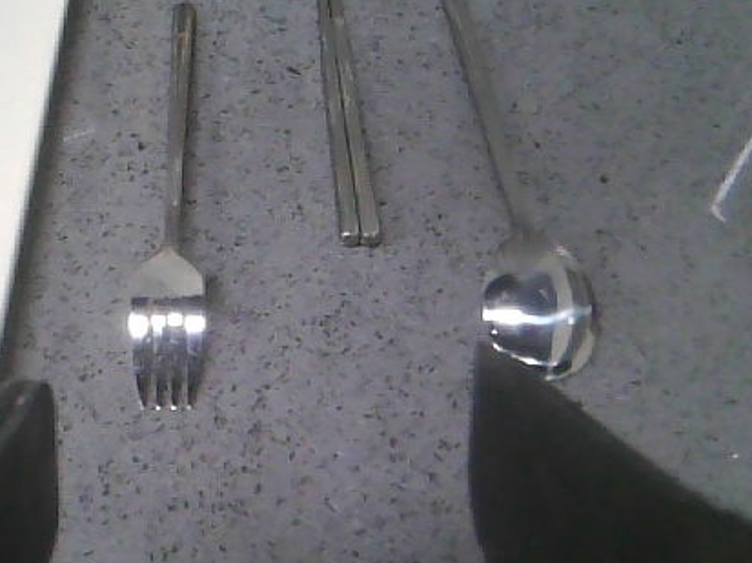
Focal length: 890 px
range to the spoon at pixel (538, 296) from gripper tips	20 centimeters
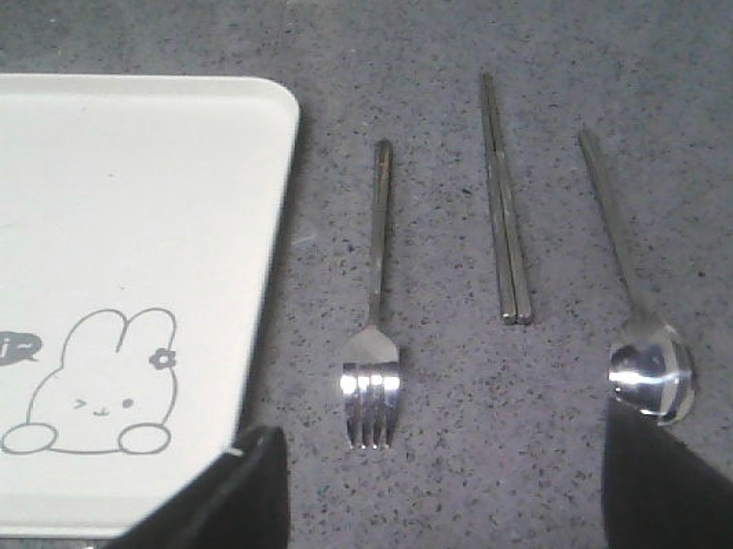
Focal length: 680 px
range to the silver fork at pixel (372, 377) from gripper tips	18 centimeters
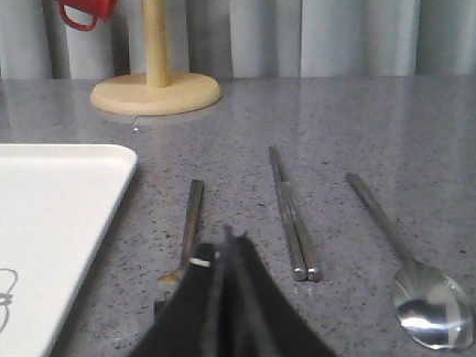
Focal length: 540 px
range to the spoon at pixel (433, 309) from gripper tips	18 centimeters
